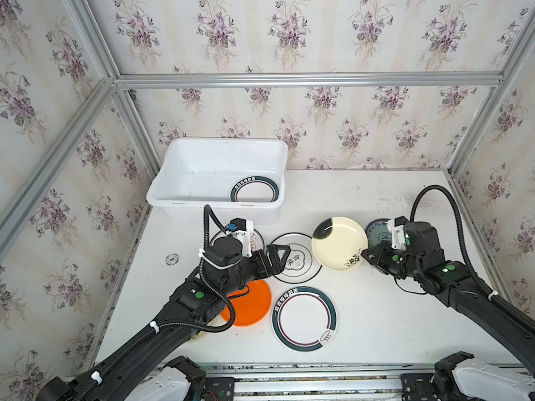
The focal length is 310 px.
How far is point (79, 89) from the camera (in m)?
0.835
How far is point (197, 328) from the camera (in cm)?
53.4
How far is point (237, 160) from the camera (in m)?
1.191
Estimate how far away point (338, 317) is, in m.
0.855
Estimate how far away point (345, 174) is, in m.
1.261
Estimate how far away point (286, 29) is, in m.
0.923
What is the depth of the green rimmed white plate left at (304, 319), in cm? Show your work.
True size ≈ 17.9 cm
Edge pixels: (281, 295), (328, 343)
Size in the image = √((328 - 281)² + (343 - 295)²) = 67 px
Depth = focal length × true size / size in the image = 310 × 17.9 / 67 = 82.8 cm
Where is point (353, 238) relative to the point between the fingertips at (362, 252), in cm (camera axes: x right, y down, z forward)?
-2.2, -3.7, 1.7
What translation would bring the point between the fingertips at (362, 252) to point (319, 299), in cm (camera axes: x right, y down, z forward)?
-11.2, 14.2, 5.0
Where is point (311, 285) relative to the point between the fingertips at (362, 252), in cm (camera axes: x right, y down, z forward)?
-13.3, 11.1, 8.5
